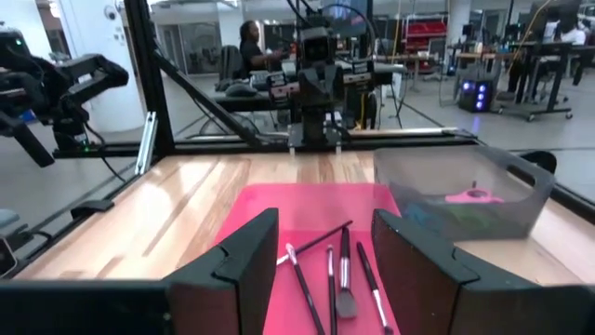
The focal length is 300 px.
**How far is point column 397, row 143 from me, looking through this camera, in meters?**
0.707 m

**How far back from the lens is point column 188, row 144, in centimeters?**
76.5 cm

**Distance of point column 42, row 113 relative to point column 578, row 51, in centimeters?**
571.8 cm

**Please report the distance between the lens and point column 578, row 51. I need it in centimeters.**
406.5 cm

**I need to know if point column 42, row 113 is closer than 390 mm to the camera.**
No

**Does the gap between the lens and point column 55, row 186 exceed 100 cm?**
Yes

